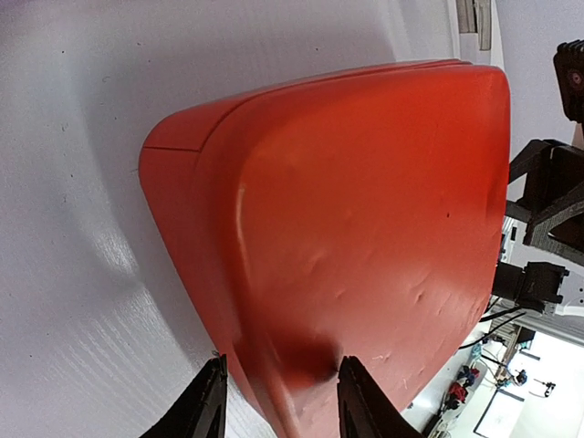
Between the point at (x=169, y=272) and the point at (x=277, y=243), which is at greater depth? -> The point at (x=169, y=272).
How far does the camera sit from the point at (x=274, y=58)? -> Approximately 12.9 cm.
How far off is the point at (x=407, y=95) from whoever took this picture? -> Approximately 8.3 cm.
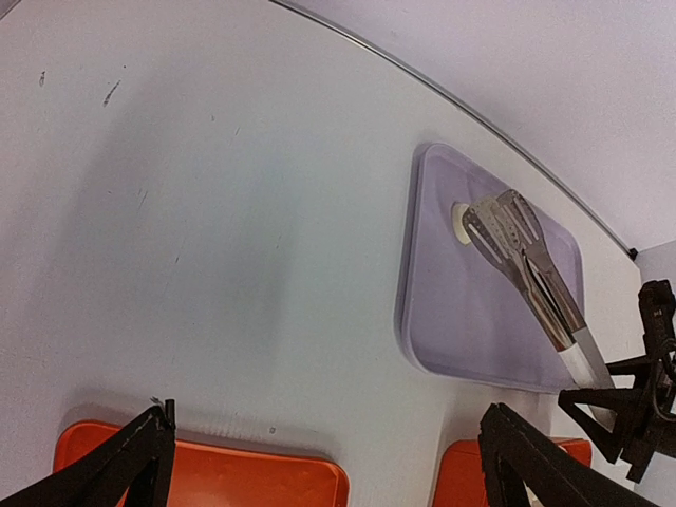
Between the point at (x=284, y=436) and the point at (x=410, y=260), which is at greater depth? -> The point at (x=410, y=260).
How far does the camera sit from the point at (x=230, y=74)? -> Approximately 26.7 cm.
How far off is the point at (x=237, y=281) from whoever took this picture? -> Approximately 22.6 cm.
